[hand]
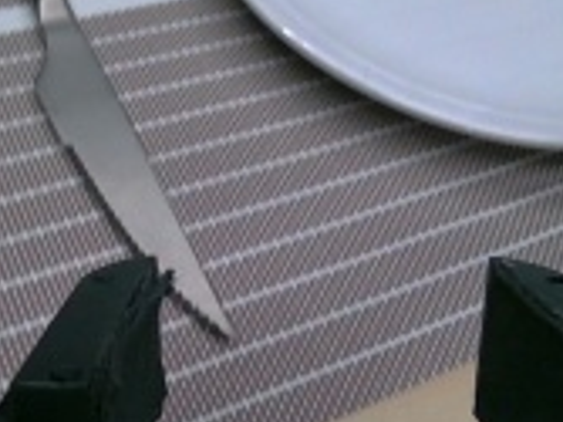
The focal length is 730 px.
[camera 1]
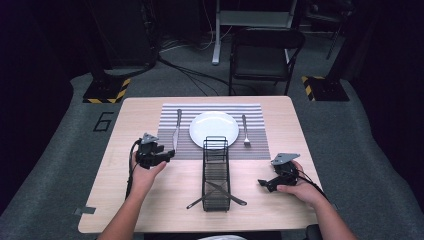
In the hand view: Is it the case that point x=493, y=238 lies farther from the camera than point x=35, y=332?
Yep
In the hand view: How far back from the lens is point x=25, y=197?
Approx. 195 millimeters
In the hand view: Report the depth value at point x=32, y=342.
Approx. 170 millimeters
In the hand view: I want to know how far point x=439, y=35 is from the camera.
Approx. 255 millimeters
